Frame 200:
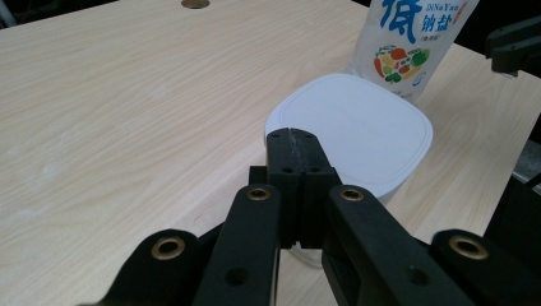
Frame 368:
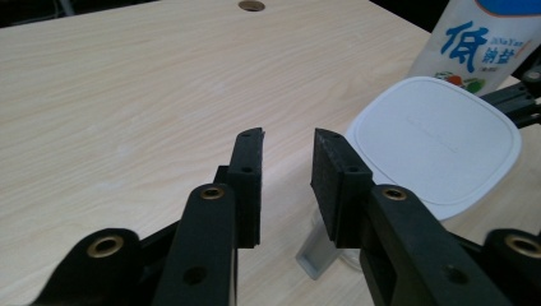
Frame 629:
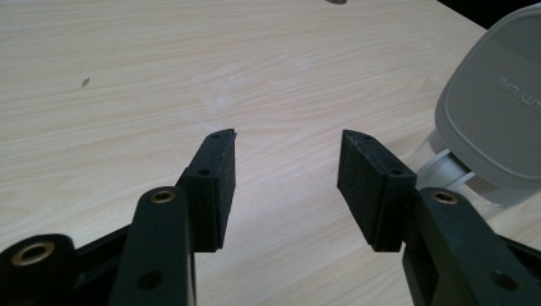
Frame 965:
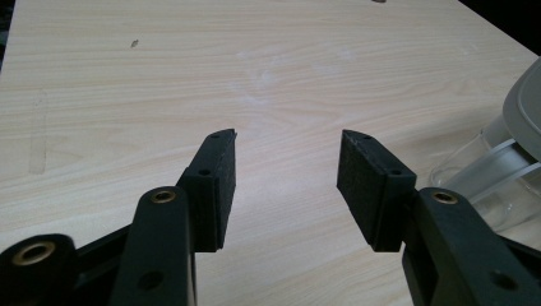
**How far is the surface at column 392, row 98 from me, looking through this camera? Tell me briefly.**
33.8 cm from the camera.

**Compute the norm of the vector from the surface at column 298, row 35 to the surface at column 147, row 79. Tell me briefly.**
I'd say 21.1 cm.

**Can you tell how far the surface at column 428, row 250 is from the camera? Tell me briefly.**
That's 7.0 cm.

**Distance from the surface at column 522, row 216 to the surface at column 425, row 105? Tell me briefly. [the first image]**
~15.5 cm

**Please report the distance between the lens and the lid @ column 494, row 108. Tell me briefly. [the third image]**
14.5 cm.

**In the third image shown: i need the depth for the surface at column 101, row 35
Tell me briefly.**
It's 35.6 cm away.

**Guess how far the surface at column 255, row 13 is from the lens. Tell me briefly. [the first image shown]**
47.3 cm from the camera.

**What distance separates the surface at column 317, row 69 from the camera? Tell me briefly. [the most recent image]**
It's 34.1 cm away.

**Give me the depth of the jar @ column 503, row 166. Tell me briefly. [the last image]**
17.8 cm or so.

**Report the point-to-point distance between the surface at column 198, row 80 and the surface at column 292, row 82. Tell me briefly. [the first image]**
11.9 cm

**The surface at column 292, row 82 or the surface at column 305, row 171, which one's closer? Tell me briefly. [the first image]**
It looks like the surface at column 305, row 171 is nearer.

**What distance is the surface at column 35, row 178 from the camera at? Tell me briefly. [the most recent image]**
Depth: 19.2 cm.

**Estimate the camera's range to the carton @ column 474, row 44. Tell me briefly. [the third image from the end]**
The carton @ column 474, row 44 sits about 25.3 cm away.

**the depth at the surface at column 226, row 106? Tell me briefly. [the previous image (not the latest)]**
The camera is 30.6 cm from the surface at column 226, row 106.

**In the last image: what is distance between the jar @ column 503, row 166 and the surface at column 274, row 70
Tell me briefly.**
Around 23.0 cm, point to point.

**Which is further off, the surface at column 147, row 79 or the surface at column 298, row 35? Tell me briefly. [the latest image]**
The surface at column 298, row 35 is further.

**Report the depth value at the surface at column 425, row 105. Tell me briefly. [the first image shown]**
Its depth is about 34.9 cm.

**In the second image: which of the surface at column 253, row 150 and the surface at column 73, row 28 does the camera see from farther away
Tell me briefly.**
The surface at column 73, row 28 sits farther back.

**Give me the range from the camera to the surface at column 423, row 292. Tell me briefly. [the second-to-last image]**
Close to 6.7 cm.

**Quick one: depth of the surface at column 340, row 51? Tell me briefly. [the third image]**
Close to 41.2 cm.

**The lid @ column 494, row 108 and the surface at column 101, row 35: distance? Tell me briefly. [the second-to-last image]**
Estimated: 41.9 cm.

